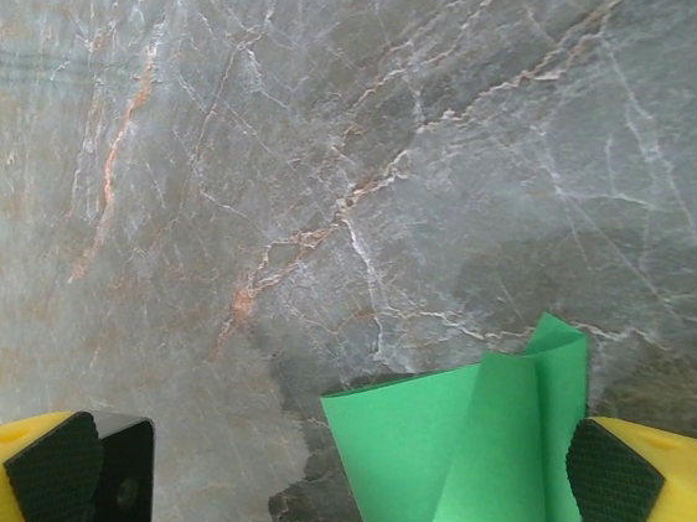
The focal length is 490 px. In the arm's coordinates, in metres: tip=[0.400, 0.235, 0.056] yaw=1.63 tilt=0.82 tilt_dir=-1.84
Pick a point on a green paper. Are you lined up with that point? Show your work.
Green paper: pixel (447, 433)
Going straight down, the gripper lands at: (440, 376)
Gap right in the picture ≈ 0.003 m
Gap up in the picture ≈ -0.014 m
Picture right, in the arm's axes = (cos(yaw), sin(yaw)) = (cos(1.63), sin(1.63)) = (-0.059, 0.998)
Picture up, in the arm's axes = (-sin(yaw), cos(yaw)) = (-0.998, -0.059)
Move = gap right × picture right + gap up × picture up = 0.003 × (-0.059, 0.998) + (-0.014) × (-0.998, -0.059) = (0.014, 0.004) m
New position = tip + move = (0.400, 0.235) + (0.014, 0.004) = (0.414, 0.239) m
Distance to move = √(0.014² + 0.004²) = 0.015 m
Lined up (within 0.02 m)? 0.015 < 0.02, so yes
